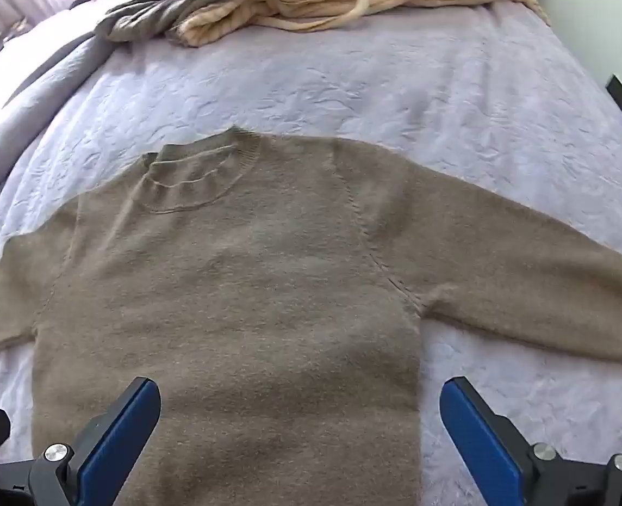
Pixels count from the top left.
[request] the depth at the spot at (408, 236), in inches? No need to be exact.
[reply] 12 inches.
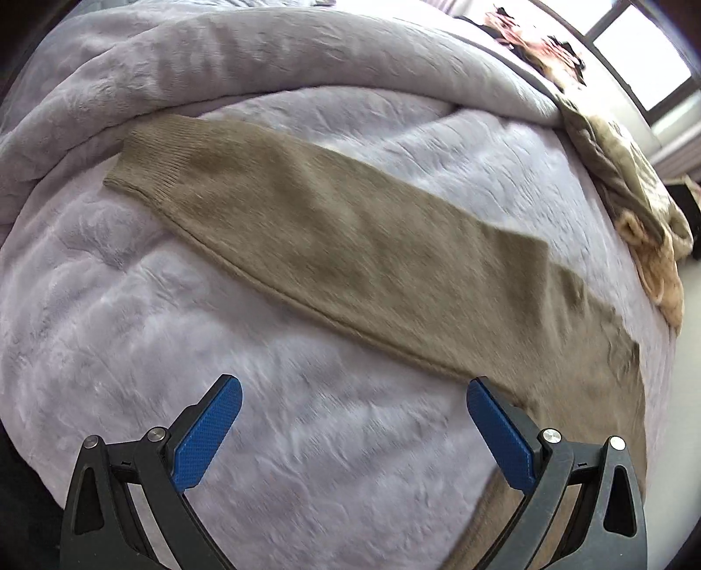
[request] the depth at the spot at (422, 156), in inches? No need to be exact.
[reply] 9 inches.
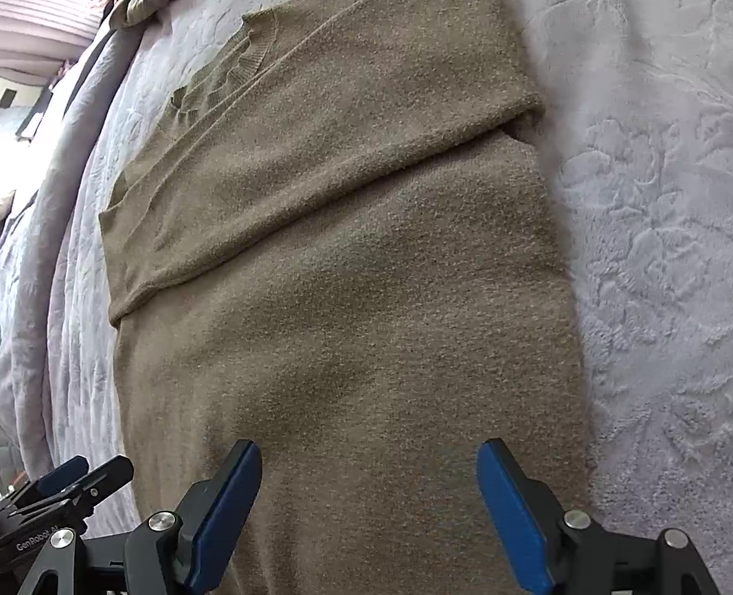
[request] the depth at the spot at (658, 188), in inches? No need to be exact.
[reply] 5 inches.
